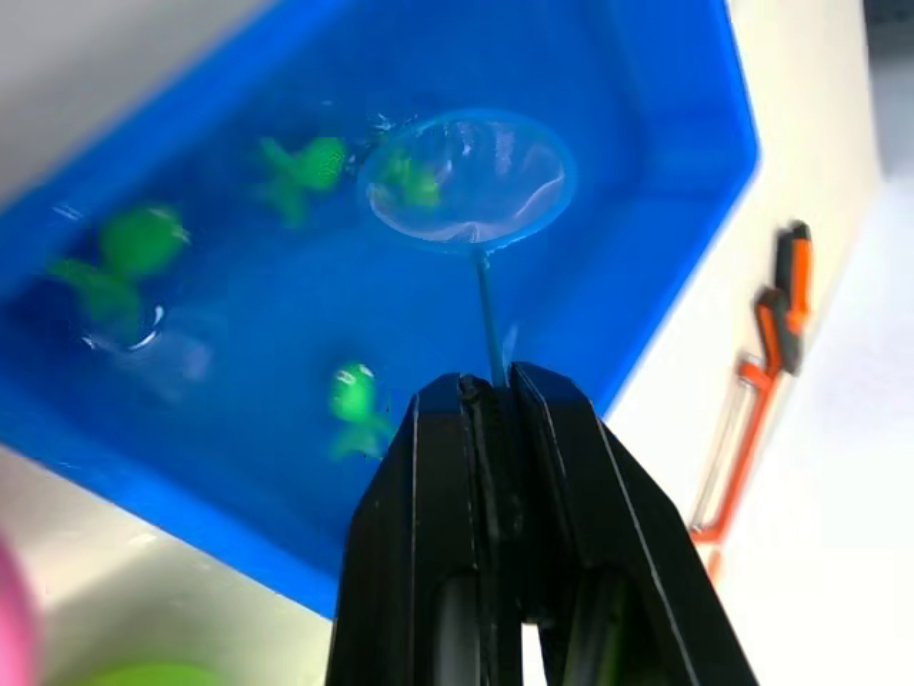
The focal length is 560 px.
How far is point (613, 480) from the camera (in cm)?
6.5
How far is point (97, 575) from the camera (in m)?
0.169
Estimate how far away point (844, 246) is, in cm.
59.0
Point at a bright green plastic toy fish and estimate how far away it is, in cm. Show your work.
Location: (312, 170)
Endpoints: (303, 149), (303, 220)
Apparent span = 220 - 149 = 71 px
Physical span ≈ 2.4 cm
Depth = focal length * physical span / apparent span = 560 * 2.4 / 71 = 18.9 cm
